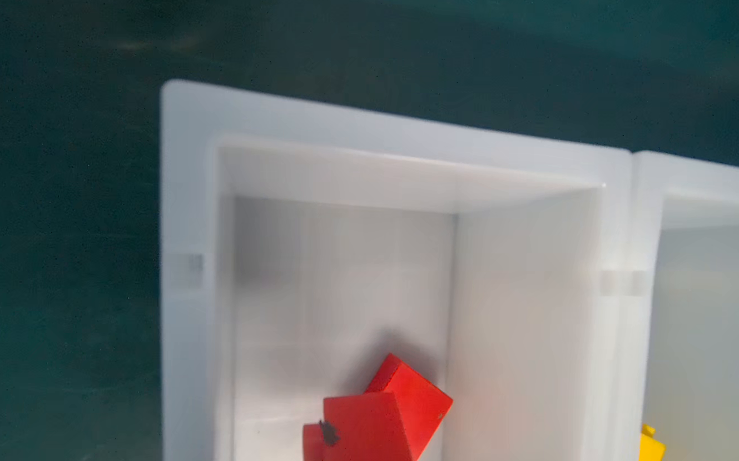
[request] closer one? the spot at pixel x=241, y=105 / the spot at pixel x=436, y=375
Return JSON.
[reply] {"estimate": "spot at pixel x=241, y=105"}
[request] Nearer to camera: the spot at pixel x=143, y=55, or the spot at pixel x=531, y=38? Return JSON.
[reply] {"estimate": "spot at pixel x=143, y=55"}
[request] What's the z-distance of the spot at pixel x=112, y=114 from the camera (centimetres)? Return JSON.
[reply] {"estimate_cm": 14.1}
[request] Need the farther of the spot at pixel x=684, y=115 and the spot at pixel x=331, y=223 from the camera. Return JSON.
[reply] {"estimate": "spot at pixel x=684, y=115"}
